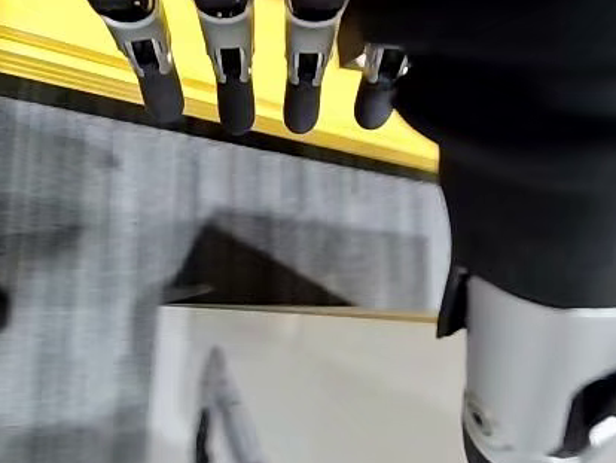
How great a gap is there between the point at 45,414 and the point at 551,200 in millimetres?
603

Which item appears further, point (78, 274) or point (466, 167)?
point (78, 274)

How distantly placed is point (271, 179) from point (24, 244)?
0.354 metres

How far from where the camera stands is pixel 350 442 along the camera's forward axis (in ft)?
0.850

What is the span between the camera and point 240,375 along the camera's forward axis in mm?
379

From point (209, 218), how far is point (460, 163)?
2.015ft

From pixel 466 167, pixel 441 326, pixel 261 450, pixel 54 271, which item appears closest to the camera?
pixel 466 167

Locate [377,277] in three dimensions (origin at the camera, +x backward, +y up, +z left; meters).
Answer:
(-0.810, -0.082, -0.124)

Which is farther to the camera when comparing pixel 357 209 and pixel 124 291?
pixel 357 209

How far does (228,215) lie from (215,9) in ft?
1.835

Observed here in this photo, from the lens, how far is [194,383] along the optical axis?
1.512ft

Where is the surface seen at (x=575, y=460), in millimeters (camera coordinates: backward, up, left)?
(-99, -50, -58)

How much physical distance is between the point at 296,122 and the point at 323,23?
0.049 m

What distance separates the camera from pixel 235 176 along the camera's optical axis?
2.257ft

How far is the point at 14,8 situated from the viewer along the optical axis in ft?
1.214

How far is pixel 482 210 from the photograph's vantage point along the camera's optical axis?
70mm

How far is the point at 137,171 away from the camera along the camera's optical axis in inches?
24.05

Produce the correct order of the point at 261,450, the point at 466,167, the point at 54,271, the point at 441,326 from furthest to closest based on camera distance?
the point at 54,271, the point at 261,450, the point at 441,326, the point at 466,167

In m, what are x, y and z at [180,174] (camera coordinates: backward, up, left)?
(-0.643, 0.083, 0.184)

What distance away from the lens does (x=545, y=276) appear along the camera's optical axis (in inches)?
2.93

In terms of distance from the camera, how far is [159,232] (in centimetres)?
61.8

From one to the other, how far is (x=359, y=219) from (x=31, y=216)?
1.655 ft
